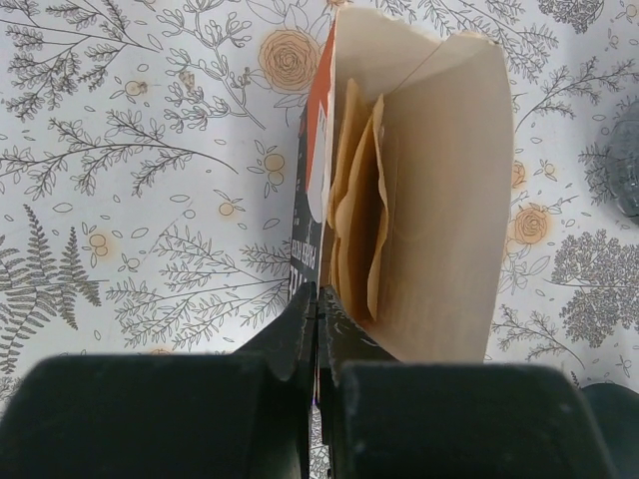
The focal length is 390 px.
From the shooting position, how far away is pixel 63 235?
9.01 inches

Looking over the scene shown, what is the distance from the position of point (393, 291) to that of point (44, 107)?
0.737ft

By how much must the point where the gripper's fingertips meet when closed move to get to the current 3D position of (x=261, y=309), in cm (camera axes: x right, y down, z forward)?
(-3.7, 2.4, 10.2)

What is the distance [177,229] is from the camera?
0.787 ft

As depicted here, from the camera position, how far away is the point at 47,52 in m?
0.22

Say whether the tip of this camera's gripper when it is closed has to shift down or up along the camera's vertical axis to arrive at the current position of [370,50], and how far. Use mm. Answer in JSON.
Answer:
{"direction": "up", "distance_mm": 88}

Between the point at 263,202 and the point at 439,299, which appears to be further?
the point at 263,202

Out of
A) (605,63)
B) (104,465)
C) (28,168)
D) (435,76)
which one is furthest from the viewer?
(605,63)

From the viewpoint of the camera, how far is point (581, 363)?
0.973 ft

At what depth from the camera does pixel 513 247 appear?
281 millimetres

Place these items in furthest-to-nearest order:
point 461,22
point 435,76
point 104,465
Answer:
point 461,22 > point 435,76 > point 104,465

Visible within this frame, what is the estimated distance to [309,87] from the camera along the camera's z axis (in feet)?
0.82

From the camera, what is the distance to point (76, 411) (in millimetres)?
31

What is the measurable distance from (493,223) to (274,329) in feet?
0.30

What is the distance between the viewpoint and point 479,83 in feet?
0.45

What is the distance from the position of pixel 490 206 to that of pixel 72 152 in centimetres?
22.9

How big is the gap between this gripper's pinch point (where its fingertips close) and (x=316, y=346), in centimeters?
5.8

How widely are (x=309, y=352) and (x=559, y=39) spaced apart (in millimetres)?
313

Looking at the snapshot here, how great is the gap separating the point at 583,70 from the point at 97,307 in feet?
1.22

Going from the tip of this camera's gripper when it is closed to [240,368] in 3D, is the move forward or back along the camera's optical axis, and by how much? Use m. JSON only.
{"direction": "back", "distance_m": 0.116}

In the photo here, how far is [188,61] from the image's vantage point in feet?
0.77

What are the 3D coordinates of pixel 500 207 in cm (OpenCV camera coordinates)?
(6.4, -1.3, 13.7)

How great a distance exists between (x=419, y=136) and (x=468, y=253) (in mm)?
55

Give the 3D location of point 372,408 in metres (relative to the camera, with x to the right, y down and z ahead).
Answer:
(0.004, 0.013, 0.031)

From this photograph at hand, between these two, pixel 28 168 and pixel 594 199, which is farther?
pixel 594 199

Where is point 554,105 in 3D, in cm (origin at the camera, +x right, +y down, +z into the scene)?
(17.0, -10.1, 28.1)

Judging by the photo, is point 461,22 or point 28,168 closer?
point 28,168
